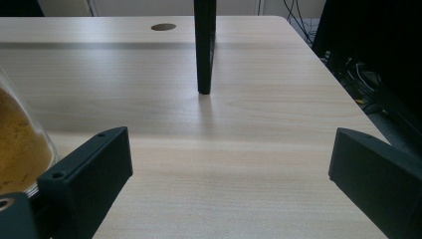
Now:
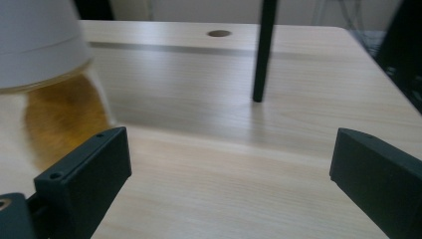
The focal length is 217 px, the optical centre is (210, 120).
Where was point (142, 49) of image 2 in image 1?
[82, 48]
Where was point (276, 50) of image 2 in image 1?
[220, 41]
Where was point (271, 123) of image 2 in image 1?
[219, 113]
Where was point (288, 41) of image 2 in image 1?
[232, 31]
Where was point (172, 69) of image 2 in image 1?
[117, 67]
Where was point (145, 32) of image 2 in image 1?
[83, 29]
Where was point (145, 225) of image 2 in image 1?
out of view
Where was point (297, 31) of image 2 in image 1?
[240, 21]
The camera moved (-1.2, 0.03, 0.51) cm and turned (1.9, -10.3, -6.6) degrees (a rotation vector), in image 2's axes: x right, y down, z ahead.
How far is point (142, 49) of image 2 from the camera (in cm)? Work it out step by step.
Match in image 1: (82, 48)
Lens distortion: small
Without the rotation = (82, 48) rotated by (-1.9, 10.3, 6.6) degrees = (139, 50)
Shift in x = 139 - 142 = -3 px, too small to triangulate
Depth by eye ≈ 45.8 cm
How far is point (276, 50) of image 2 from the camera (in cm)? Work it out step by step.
Match in image 1: (220, 41)
Lens distortion: small
Without the rotation = (220, 41) rotated by (-1.9, 10.3, 6.6) degrees = (268, 51)
Shift in x = 268 - 276 = -8 px, too small to triangulate
Depth by eye ≈ 42.4 cm
